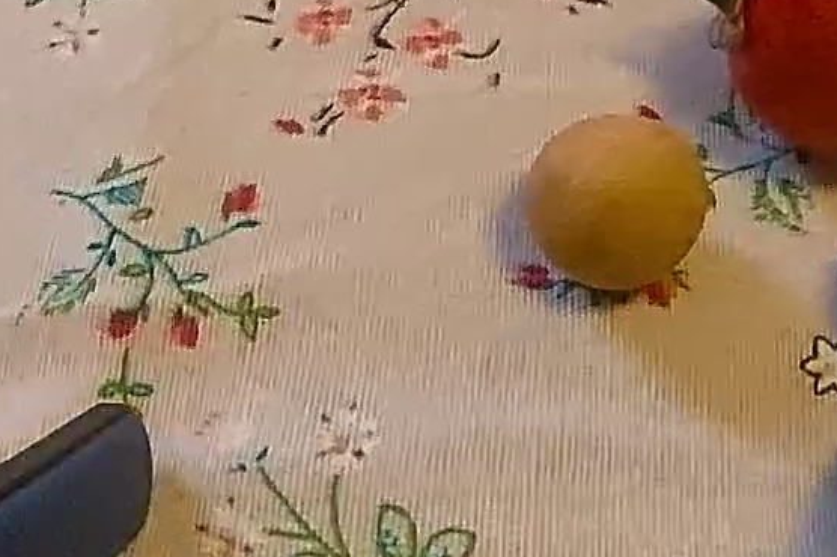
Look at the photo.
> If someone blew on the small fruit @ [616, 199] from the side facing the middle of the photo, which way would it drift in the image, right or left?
Right
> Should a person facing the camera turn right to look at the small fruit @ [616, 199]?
No
